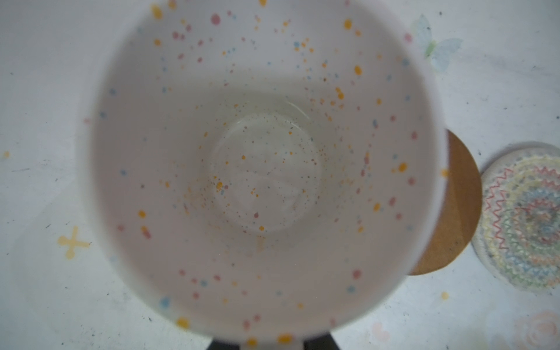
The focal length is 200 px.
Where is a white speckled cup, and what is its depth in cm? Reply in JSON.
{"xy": [263, 143], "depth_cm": 13.7}
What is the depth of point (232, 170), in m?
0.136
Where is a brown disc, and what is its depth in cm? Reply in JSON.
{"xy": [461, 208], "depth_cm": 14.8}
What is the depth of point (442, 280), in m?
0.158
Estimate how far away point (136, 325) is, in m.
0.153
